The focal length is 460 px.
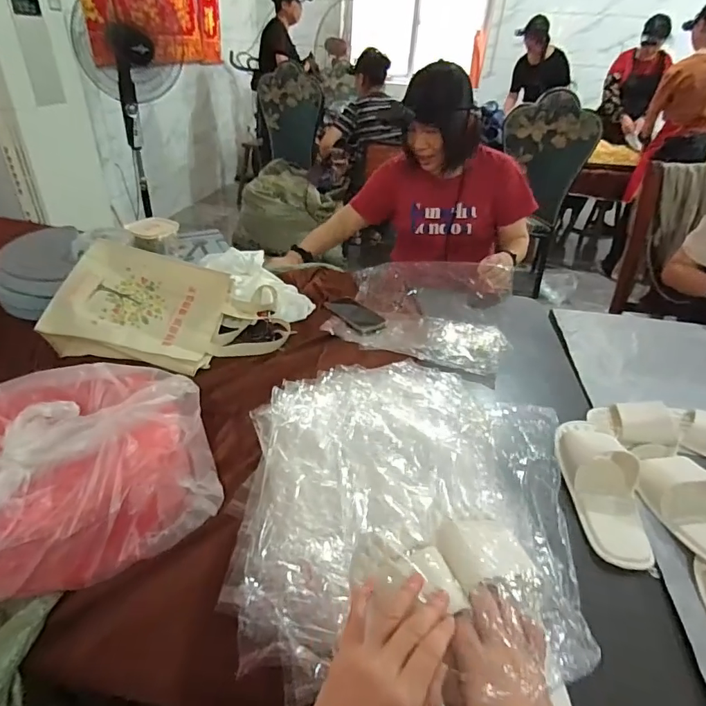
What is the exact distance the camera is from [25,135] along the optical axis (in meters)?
1.614

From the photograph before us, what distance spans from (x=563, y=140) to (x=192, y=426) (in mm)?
1947

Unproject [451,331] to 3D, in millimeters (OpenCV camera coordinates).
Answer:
(207, -44, 970)

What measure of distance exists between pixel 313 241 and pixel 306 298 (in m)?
0.349

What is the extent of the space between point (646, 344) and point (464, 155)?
24.52 inches

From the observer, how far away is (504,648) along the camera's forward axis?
375 millimetres

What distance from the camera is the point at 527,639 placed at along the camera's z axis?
1.266 ft

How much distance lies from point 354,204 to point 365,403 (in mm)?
802

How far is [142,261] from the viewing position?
3.073ft

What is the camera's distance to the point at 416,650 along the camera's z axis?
35.7 cm

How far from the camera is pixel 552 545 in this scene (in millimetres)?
504

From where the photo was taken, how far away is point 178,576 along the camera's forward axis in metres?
0.520

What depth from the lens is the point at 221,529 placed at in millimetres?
575

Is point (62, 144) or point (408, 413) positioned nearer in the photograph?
point (408, 413)

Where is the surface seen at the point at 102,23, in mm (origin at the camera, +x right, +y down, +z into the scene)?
(-1148, -1513, 2117)

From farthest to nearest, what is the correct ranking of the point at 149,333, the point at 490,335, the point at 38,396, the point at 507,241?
1. the point at 507,241
2. the point at 490,335
3. the point at 149,333
4. the point at 38,396

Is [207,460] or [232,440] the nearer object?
[207,460]

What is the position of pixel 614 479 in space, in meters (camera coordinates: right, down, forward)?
(0.388, 0.187, 0.683)

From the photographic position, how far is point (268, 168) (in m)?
2.546

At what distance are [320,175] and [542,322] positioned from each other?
6.034 feet

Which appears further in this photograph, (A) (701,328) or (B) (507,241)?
(B) (507,241)

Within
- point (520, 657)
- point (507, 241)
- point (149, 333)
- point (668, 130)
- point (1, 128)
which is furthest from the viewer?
point (668, 130)

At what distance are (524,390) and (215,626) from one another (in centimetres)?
64.0
